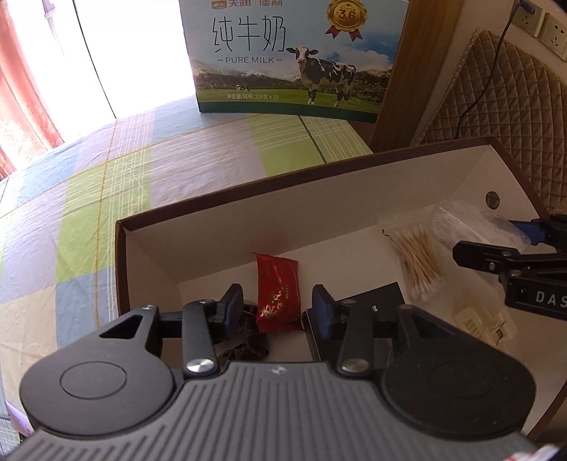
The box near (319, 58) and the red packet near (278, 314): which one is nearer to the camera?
The red packet
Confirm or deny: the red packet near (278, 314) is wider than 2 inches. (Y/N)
N
